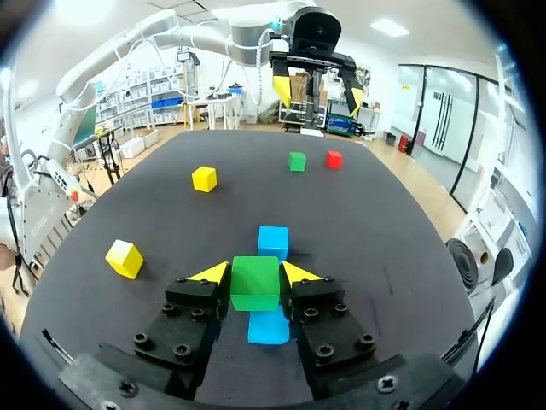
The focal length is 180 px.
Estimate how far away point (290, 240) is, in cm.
21.5
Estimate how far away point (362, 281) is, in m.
0.162
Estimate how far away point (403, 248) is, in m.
0.194
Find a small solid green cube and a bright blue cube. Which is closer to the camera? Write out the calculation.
Small solid green cube: at (254, 286), depth ≈ 9.3 cm
Bright blue cube: at (273, 240), depth ≈ 17.7 cm
Depths: 9.3 < 17.7
Answer: small solid green cube
